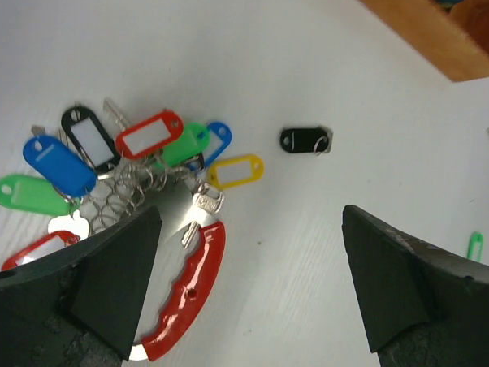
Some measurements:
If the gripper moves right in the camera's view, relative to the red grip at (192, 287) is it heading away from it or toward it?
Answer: away from it
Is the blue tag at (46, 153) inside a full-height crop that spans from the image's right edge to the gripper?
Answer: no
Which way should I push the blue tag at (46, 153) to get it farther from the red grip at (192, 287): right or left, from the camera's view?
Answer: left
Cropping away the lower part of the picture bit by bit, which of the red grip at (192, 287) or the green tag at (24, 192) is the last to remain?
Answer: the green tag
